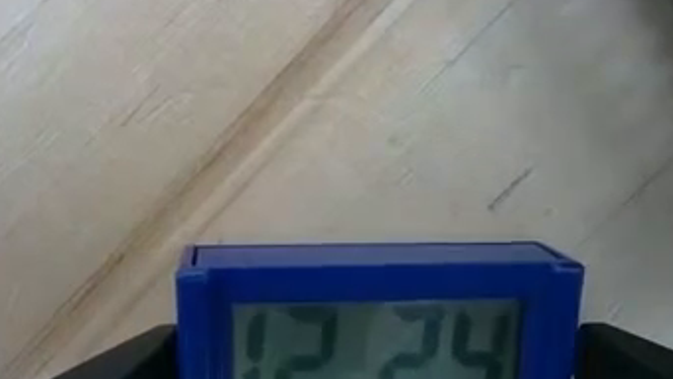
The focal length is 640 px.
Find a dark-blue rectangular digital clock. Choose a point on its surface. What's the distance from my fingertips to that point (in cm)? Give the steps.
Where the fingertips would meet: at (386, 346), depth ≈ 11.0 cm
Dark-blue rectangular digital clock: at (368, 348), depth ≈ 9.9 cm
Forward = object depth - fingertip depth = 9.9 - 11.0 = -1.1 cm
Right of the fingertips ≈ -0.4 cm
Down from the fingertips ≈ -0.1 cm
Distance = sqrt(forward^2 + right^2 + down^2) = sqrt((-1.1)^2 + (-0.4)^2 + (-0.1)^2) = 1.2 cm
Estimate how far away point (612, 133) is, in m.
0.110
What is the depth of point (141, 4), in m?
0.096
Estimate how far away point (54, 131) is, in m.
0.098
